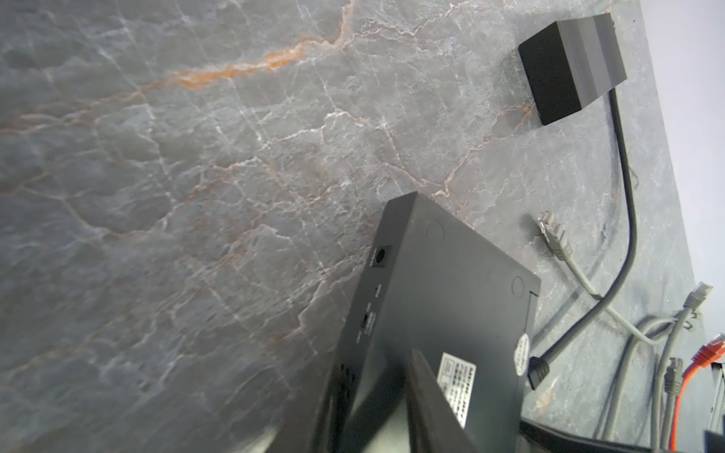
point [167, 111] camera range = 8.9 centimetres
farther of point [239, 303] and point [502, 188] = point [502, 188]
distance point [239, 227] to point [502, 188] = 17.1 centimetres
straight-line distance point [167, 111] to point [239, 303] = 6.8 centimetres
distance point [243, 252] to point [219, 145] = 3.9 centimetres
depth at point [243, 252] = 9.6 centimetres
